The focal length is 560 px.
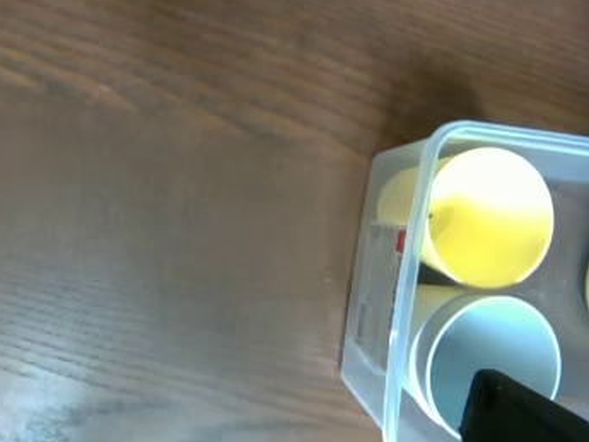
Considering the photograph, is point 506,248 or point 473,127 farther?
point 506,248

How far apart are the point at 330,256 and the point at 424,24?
0.569ft

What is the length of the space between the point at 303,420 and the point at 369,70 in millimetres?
245

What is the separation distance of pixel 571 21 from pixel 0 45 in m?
0.397

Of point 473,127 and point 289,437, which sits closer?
point 473,127

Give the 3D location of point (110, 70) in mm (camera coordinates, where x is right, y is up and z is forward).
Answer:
(-117, 96, 338)

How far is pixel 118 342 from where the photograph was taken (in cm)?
35.1

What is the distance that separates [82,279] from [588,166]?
0.319 m

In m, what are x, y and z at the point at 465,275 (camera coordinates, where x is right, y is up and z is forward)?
(0.090, -0.029, 0.315)

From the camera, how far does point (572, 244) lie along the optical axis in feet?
1.442

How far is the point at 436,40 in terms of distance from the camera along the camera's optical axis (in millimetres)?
400

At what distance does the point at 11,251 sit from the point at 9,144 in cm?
6.8

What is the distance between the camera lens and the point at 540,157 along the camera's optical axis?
0.343 meters

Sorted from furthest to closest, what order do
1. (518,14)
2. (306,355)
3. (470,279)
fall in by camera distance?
(518,14), (306,355), (470,279)

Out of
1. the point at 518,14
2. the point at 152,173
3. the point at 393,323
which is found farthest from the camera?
the point at 518,14

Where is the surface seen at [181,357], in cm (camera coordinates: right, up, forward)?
(-7.5, -9.1, 36.4)

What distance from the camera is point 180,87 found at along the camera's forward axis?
1.153 ft

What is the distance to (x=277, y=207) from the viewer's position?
0.376 metres

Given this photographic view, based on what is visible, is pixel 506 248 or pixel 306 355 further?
pixel 306 355

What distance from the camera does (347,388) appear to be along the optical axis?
39.8 centimetres

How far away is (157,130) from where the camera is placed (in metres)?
0.349

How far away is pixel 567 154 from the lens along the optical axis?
0.318 metres

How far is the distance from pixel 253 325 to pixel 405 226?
0.135 metres
